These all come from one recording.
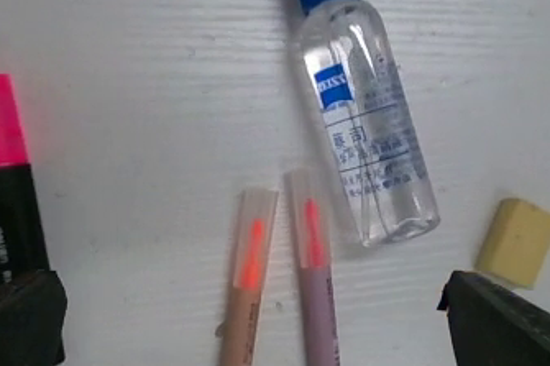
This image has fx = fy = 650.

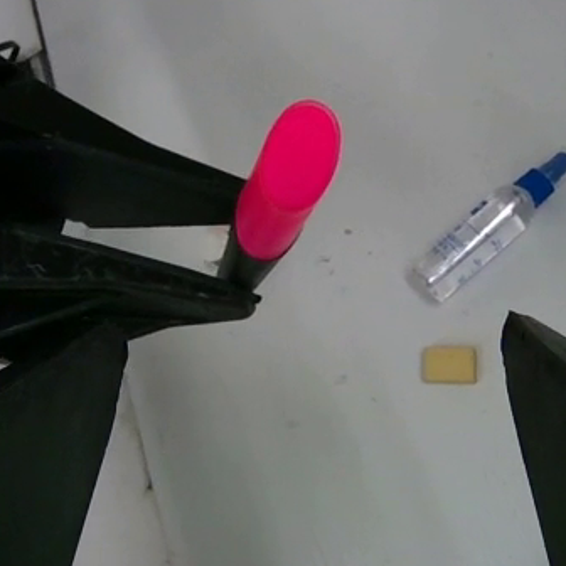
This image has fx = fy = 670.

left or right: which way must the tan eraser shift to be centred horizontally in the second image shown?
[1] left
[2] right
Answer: 1
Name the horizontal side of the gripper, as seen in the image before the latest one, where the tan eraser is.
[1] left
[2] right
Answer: 2
